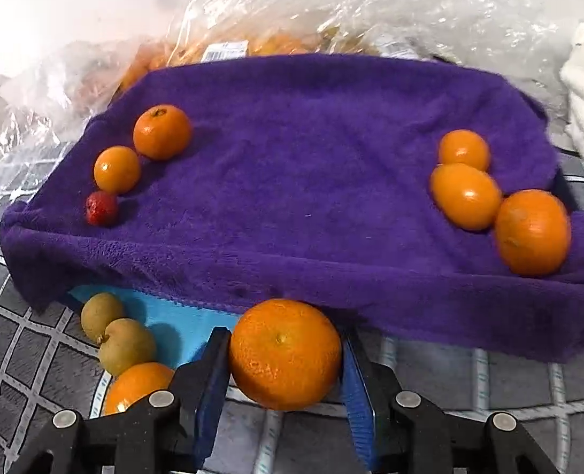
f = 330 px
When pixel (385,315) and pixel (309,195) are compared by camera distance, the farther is pixel (309,195).
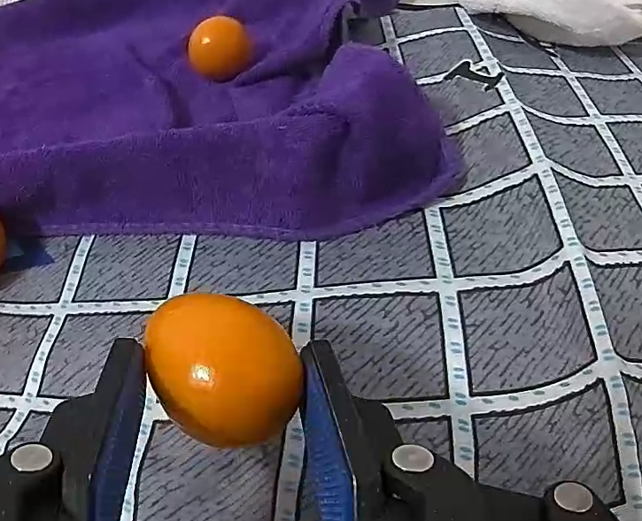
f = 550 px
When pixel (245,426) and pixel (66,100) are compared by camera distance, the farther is pixel (66,100).
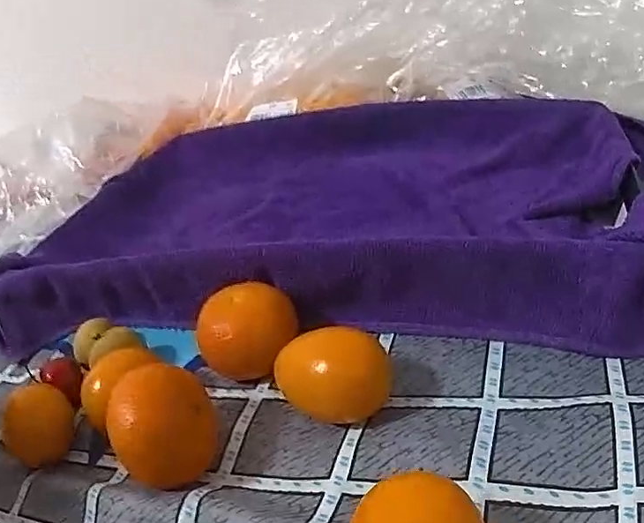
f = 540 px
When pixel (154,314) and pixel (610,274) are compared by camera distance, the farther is pixel (154,314).
